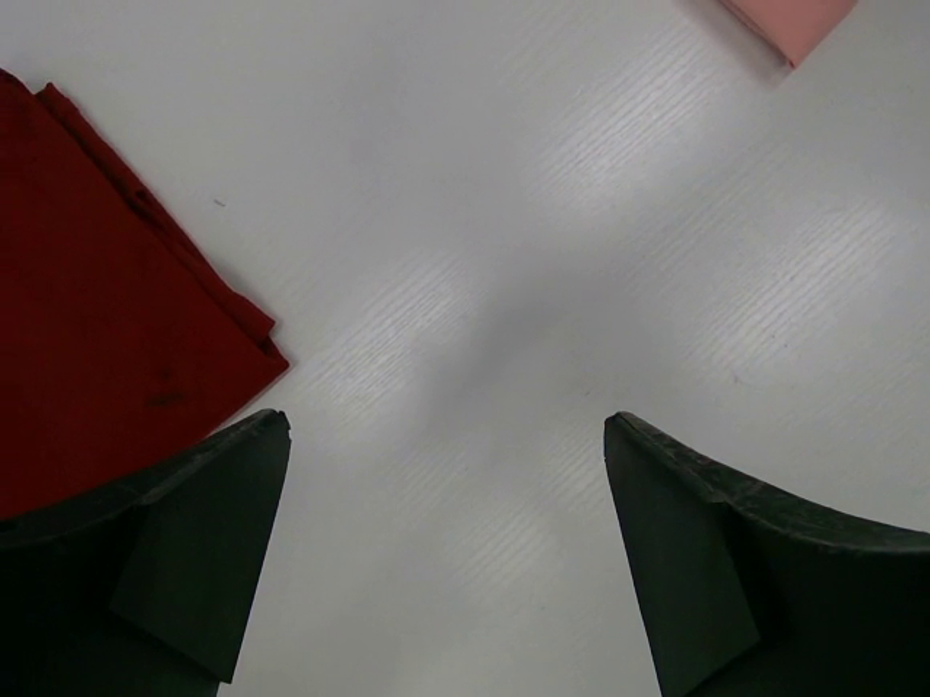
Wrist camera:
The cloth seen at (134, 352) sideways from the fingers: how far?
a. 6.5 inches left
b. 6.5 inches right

a

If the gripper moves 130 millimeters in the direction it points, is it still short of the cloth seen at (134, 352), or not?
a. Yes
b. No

b

